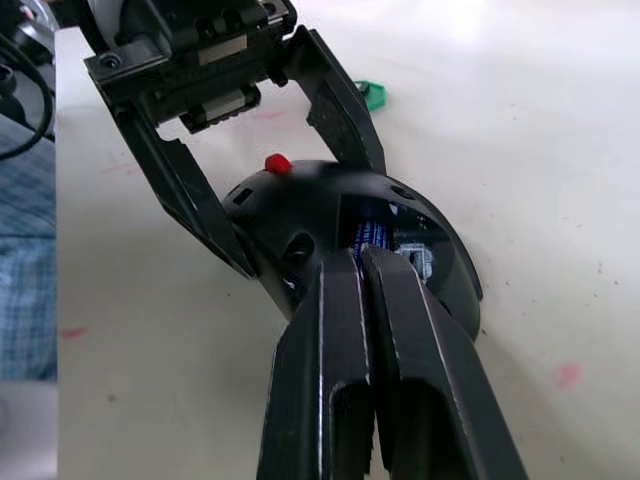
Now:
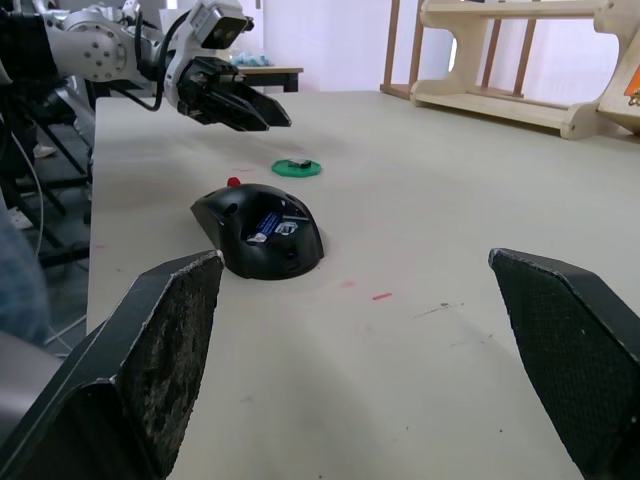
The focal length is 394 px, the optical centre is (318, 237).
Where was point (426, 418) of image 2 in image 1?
out of view
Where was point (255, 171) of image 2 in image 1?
[289, 114]
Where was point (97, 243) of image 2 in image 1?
[67, 323]
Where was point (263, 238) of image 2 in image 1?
hidden
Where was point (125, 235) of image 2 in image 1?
[112, 294]
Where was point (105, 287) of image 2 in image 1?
[89, 457]
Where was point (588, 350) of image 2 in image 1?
on the gripper
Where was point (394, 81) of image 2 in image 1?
out of view
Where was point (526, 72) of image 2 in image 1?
out of view
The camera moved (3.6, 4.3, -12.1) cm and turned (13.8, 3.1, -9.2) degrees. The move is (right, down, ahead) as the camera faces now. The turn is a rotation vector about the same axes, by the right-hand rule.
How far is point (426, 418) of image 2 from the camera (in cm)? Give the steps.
In image 1: out of view, so can't triangulate
Depth by eye ≈ 13.6 cm
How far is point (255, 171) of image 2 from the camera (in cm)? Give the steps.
In image 1: (289, 114)
Lens distortion: small
Corrected for the turn = (289, 114) rotated by (-13.8, -3.1, 9.2) degrees = (281, 207)
Parallax in y = 207 - 171 = 36 px
Pixels from centre = 207 - 237 = -30 px
Depth = (focal length * move down - pixels from centre * move ahead) / parallax = (394 * 4.3 - (-30) * (-12.1)) / 36 = (1694.2 - 363) / 36 = 1331.2 / 36 = 37.0 cm
